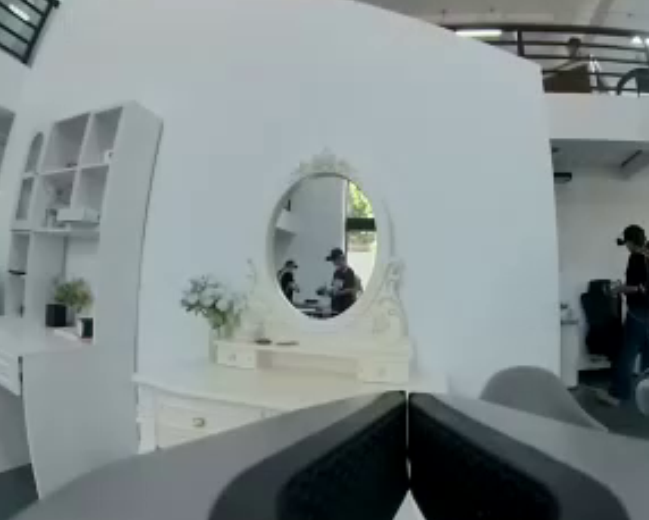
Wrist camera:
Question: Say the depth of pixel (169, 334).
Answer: Its depth is about 1.60 m.

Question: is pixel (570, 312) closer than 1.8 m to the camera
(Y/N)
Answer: N

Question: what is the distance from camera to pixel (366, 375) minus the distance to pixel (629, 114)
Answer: Depth difference is -1.10 m.

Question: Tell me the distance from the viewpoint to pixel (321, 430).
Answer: It's 0.09 m away.

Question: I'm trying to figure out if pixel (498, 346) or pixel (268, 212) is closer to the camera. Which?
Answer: Pixel (498, 346), it seems.

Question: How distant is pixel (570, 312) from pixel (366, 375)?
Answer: I get 3.68 m.

